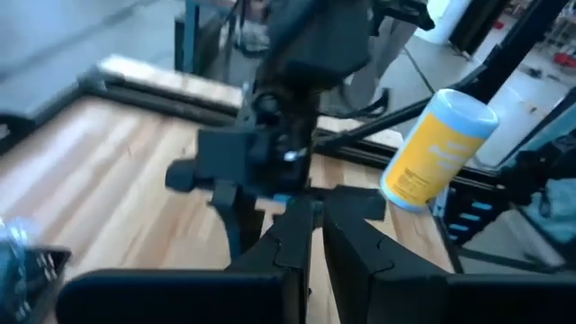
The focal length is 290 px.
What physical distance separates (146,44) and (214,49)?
3.091 ft

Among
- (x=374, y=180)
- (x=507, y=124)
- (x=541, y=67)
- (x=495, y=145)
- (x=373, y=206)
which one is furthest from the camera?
(x=541, y=67)

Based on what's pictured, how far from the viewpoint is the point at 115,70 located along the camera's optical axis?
0.640 m

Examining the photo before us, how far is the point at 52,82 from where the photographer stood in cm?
199.7

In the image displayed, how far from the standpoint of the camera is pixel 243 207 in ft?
0.791

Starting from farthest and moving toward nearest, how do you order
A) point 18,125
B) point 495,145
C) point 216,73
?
point 495,145
point 216,73
point 18,125

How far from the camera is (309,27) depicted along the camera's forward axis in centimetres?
17.2

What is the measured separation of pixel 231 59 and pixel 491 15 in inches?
157.26

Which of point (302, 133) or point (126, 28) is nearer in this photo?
point (302, 133)

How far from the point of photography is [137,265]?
36.2 centimetres

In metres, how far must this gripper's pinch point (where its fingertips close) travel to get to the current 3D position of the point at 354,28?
0.124

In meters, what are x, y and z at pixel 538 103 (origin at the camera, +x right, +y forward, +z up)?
(3.451, 3.991, 0.850)

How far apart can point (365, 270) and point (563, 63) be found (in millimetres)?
5819

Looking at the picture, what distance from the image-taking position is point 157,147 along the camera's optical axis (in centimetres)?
52.4

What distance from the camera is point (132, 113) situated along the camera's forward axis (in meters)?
0.572

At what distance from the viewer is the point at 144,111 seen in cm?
58.9

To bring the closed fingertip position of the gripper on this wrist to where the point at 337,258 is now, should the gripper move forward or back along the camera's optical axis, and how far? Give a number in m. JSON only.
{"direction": "back", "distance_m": 0.027}

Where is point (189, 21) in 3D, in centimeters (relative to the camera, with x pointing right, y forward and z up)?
(-52.5, 151.5, 75.0)

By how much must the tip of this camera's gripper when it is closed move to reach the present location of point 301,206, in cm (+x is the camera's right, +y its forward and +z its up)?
(-0.6, -1.5, 0.5)

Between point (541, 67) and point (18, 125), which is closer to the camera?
point (18, 125)

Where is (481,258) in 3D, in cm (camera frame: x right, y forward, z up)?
(122.8, 185.0, -60.6)

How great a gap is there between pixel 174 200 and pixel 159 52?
106.75 inches

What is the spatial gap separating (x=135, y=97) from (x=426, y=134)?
1.842 feet

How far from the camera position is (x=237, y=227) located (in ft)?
0.774

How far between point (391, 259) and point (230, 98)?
67.0 centimetres

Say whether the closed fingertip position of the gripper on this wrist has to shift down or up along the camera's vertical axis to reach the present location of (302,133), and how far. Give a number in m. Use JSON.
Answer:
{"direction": "up", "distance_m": 0.042}

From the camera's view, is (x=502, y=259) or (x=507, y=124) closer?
(x=502, y=259)
